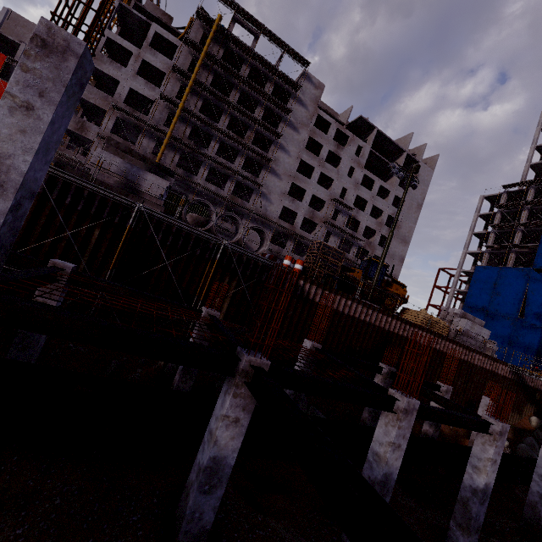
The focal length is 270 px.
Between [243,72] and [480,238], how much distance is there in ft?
175

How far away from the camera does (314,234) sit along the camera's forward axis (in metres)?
43.6

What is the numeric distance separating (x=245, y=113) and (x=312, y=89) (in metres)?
13.2

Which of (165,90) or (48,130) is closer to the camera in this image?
(48,130)

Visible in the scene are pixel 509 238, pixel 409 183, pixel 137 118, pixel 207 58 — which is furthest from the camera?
pixel 509 238

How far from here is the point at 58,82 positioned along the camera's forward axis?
412cm

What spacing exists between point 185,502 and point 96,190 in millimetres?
12567

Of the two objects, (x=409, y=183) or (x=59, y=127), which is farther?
(x=409, y=183)

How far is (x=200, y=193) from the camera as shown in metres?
37.3

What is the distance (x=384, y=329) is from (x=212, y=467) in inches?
678

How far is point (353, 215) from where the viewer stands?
4722 centimetres

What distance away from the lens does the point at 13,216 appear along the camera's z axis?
165 inches

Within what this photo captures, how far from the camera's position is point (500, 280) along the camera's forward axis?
147 ft

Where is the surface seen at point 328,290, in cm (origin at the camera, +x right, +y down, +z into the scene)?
(371, 124, 1758)

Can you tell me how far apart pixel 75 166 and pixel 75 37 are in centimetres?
3471

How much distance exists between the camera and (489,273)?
46.6 meters

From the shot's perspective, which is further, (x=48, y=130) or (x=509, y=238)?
(x=509, y=238)

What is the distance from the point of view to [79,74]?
171 inches

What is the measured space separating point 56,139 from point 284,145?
41.0 metres

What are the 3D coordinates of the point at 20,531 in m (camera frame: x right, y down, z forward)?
(-4.56, 4.74, 4.94)

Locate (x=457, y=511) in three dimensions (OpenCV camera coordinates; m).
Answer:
(6.62, 8.51, 9.60)

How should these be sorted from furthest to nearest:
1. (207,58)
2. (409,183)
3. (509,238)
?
(509,238), (207,58), (409,183)

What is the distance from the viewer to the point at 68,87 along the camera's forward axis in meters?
4.20
